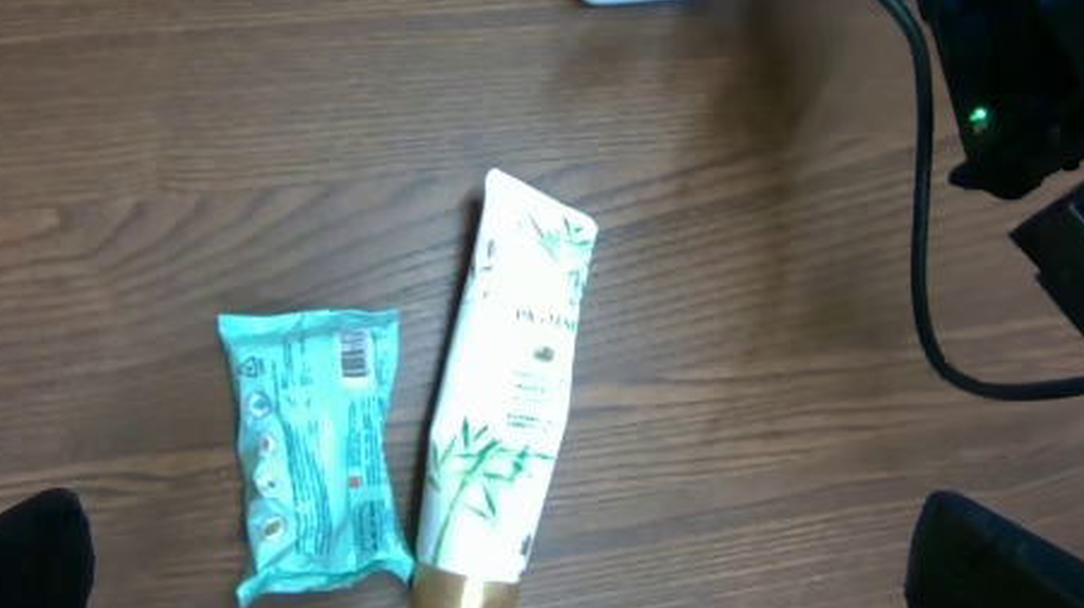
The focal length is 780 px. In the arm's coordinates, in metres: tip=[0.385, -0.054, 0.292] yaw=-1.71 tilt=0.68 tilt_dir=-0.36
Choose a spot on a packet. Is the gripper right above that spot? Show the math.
Packet: at (316, 356)
Going straight down, the gripper lands at: (375, 453)
Offset right in the image ≈ -0.030 m
Offset up in the image ≈ 0.044 m
Image right, in the arm's axes = (cos(yaw), sin(yaw)) = (cos(-1.71), sin(-1.71)) = (-0.139, -0.990)
Image up, in the arm's axes = (-sin(yaw), cos(yaw)) = (0.990, -0.139)
Move = offset right × image right + offset up × image up = -0.030 × (-0.139, -0.990) + 0.044 × (0.990, -0.139) = (0.048, 0.024) m
New position = tip + move = (0.385, -0.054) + (0.048, 0.024) = (0.433, -0.030) m
Distance to move = √(0.048² + 0.024²) = 0.054 m
Lined up (within 0.02 m)? 0.054 ≥ 0.02, so no
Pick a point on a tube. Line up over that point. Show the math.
Tube: at (501, 409)
Going straight down, the gripper lands at: (375, 453)
Offset right in the image ≈ 0.056 m
Offset up in the image ≈ 0.021 m
Image right, in the arm's axes = (cos(yaw), sin(yaw)) = (cos(-1.71), sin(-1.71)) = (-0.139, -0.990)
Image up, in the arm's axes = (-sin(yaw), cos(yaw)) = (0.990, -0.139)
Move = offset right × image right + offset up × image up = 0.056 × (-0.139, -0.990) + 0.021 × (0.990, -0.139) = (0.013, -0.058) m
New position = tip + move = (0.385, -0.054) + (0.013, -0.058) = (0.398, -0.112) m
Distance to move = √(0.013² + (-0.058)²) = 0.059 m
Lined up to begin with (within 0.02 m)? 0.059 ≥ 0.02, so no
